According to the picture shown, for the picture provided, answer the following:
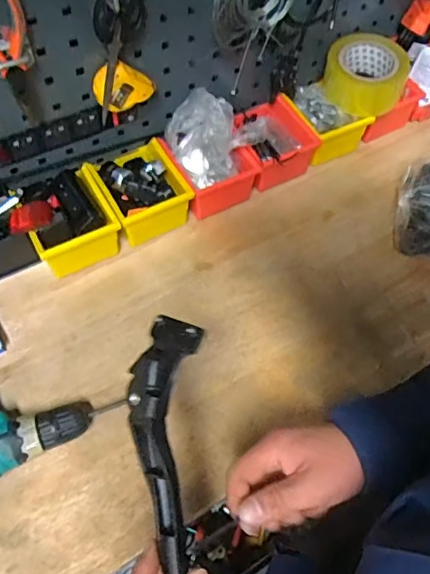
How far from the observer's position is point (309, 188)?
0.77m

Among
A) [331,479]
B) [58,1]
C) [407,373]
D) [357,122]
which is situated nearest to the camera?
[331,479]

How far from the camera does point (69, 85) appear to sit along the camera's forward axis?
0.61 metres

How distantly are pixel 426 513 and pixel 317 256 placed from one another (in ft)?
1.48

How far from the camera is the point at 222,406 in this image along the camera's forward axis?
1.987 feet

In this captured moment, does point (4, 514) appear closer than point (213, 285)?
Yes

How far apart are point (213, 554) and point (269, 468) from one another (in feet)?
0.91

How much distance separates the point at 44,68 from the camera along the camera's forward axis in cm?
57.6

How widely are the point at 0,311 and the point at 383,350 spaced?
0.48 meters

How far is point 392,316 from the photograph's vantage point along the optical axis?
2.188 feet

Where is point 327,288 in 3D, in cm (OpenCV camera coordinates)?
(15.3, 0.1, 68.6)

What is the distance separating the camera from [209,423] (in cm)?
59.5

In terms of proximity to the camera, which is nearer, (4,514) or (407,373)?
(4,514)

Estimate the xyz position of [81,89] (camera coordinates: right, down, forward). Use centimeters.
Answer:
(-16.2, -24.1, 62.1)

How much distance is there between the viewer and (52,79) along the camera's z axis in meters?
0.59

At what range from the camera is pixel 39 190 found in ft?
2.29

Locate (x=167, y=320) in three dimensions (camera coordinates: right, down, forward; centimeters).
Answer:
(-3.6, 2.5, 39.4)

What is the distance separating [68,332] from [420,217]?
1.593 feet

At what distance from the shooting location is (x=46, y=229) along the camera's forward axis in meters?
0.63

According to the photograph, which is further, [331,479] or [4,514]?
[4,514]

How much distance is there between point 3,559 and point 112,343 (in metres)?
0.25

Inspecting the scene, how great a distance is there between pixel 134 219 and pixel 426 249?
0.40 meters

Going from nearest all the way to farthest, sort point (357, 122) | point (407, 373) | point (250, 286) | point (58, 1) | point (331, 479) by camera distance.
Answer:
point (331, 479)
point (58, 1)
point (407, 373)
point (250, 286)
point (357, 122)
